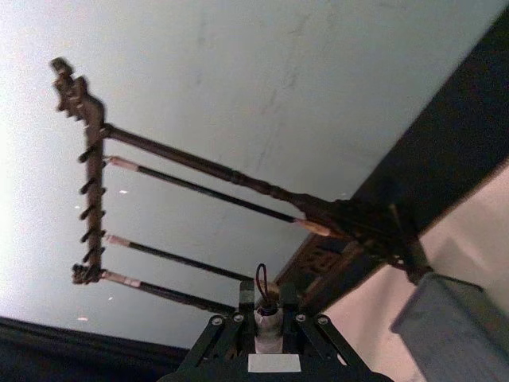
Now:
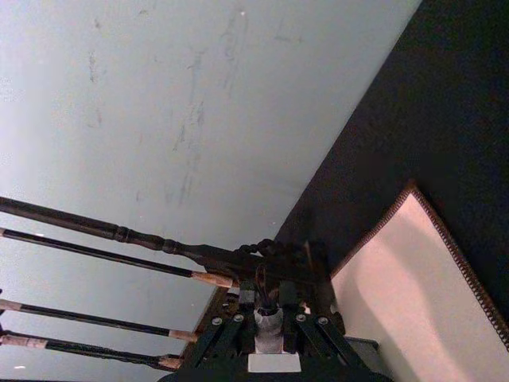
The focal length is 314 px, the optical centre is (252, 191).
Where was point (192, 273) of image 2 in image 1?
[294, 219]
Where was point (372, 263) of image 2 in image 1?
[474, 218]
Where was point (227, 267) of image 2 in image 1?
[327, 216]
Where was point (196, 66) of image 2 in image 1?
[297, 31]
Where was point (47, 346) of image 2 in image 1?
[141, 285]
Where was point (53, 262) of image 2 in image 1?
[129, 220]
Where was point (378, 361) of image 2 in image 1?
[487, 303]
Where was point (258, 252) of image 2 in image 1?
[350, 207]
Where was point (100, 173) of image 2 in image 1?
[189, 134]
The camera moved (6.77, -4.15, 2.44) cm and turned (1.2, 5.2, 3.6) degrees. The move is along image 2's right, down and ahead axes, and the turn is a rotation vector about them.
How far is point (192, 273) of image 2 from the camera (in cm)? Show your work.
Same point in image 1: (294, 219)
Lens distortion: small
With the camera's turn undone = (294, 219) rotated by (-1.2, -5.2, -3.6) degrees = (267, 224)
Disparity in x = 267 - 192 = 75 px
Pixels from centre = 267 - 252 = 15 px
Depth = (focal length · move right - pixels from centre · move ahead) / disparity = (314 · 6.77 - 15 · 2.44) / 75 = (2125.78 - 36.6) / 75 = 2089.18 / 75 = 27.9 cm
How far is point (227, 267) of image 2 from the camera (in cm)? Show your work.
Same point in image 1: (327, 216)
Lens distortion: small
With the camera's turn undone = (327, 216) rotated by (-1.2, -5.2, -3.6) degrees = (299, 218)
Disparity in x = 299 - 227 = 72 px
Pixels from centre = 299 - 252 = 47 px
Depth = (focal length · move right - pixels from centre · move ahead) / disparity = (314 · 6.77 - 47 · 2.44) / 72 = (2125.78 - 114.68) / 72 = 2011.1 / 72 = 27.9 cm
